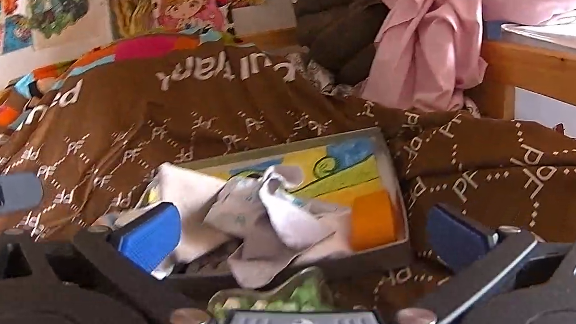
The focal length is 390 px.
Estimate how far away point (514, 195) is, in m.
0.284
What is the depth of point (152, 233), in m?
0.106
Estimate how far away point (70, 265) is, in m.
0.075
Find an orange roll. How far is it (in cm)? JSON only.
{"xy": [372, 217], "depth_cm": 36.0}
